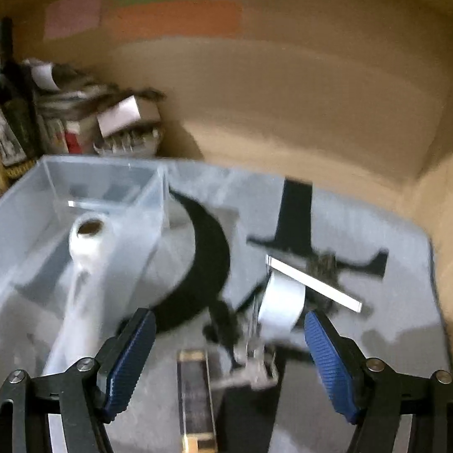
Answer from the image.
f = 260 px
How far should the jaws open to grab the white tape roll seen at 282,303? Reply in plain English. 3.2 cm or so.
